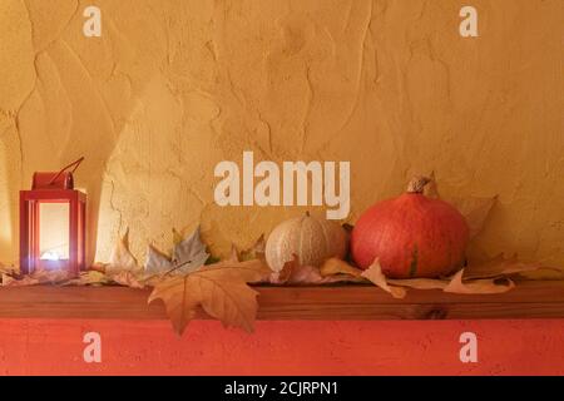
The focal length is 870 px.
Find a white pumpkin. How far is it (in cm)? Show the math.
Location: (305, 242)
Endpoints: (266, 248), (347, 236)
Span in the image = √((347 − 266)² + (248 − 236)²) = 82 px
Physical span ≈ 11.6 cm
Depth = focal length × physical span / span in the image = 870 × 11.6 / 82 = 123.1 cm
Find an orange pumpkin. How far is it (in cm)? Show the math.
Location: (411, 236)
Endpoints: (351, 237), (468, 234)
Span in the image = √((468 − 351)² + (237 − 234)²) = 117 px
Physical span ≈ 16.0 cm
Depth = focal length × physical span / span in the image = 870 × 16.0 / 117 = 119.0 cm
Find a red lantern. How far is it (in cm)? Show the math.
Location: (53, 223)
Endpoints: (50, 268), (58, 172)
Span in the image = √((58 − 50)² + (268 − 172)²) = 96 px
Physical span ≈ 14.2 cm
Depth = focal length × physical span / span in the image = 870 × 14.2 / 96 = 128.7 cm
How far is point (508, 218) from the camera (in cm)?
136.0
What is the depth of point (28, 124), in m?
1.378
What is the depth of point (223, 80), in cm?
138.0
